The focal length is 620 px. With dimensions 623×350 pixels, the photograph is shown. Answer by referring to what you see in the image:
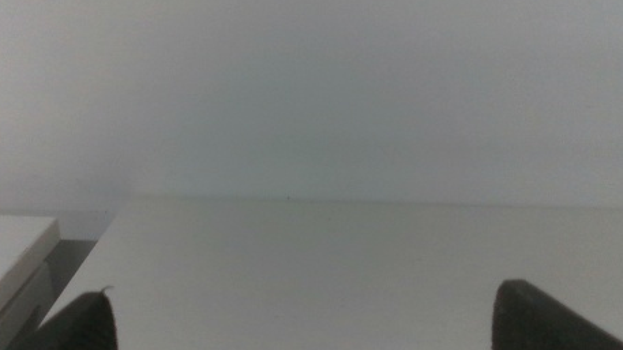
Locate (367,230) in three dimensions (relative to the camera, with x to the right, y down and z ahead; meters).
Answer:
(0.055, 0.055, 0.606)

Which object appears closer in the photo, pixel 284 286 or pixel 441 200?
pixel 284 286

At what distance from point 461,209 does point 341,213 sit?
127mm

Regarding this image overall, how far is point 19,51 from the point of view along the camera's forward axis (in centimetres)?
60.7

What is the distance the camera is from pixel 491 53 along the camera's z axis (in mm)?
603

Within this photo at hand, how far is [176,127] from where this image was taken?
637 millimetres

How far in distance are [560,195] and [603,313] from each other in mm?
201

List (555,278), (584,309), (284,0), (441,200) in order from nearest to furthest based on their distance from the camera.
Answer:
(584,309)
(555,278)
(284,0)
(441,200)

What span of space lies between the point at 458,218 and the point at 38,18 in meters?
0.46

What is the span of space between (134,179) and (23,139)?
4.76 inches

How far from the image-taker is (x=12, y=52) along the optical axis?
1.992 ft

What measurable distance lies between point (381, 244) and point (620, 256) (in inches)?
8.41

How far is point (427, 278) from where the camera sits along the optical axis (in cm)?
52.7

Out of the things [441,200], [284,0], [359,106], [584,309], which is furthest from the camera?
[441,200]

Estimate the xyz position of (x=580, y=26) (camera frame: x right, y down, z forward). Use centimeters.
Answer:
(25.2, -14.0, 59.1)

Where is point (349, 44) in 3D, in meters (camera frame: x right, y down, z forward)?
(0.037, -0.127, 0.601)

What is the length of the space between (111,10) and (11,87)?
13.6 centimetres

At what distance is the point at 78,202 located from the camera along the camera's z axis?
674 millimetres

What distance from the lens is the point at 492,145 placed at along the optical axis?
0.64m

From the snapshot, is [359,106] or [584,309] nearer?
[584,309]

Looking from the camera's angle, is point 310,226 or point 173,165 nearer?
point 310,226

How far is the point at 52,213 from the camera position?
2.233 ft

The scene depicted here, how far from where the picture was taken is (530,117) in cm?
62.8
